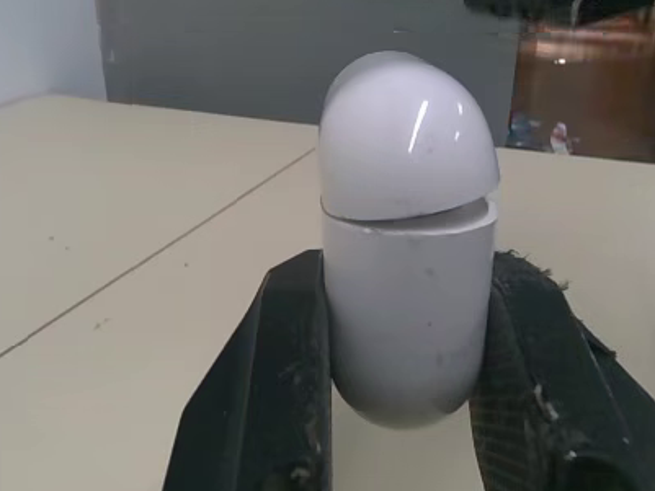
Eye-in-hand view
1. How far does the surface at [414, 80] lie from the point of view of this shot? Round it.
around 7 centimetres
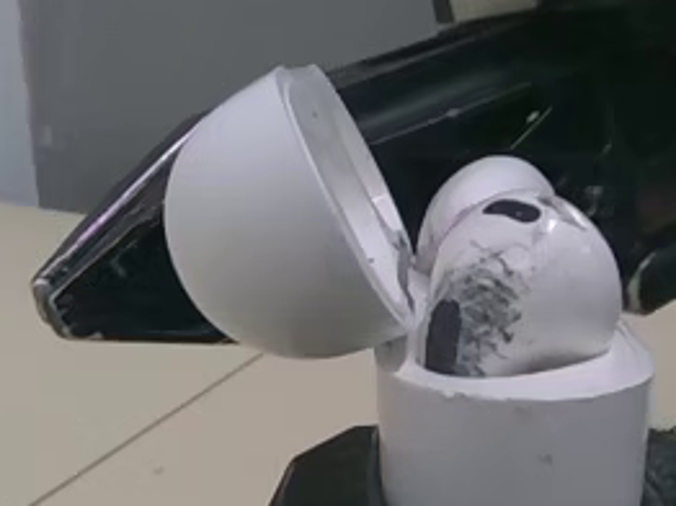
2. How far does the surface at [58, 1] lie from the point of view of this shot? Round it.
around 87 centimetres
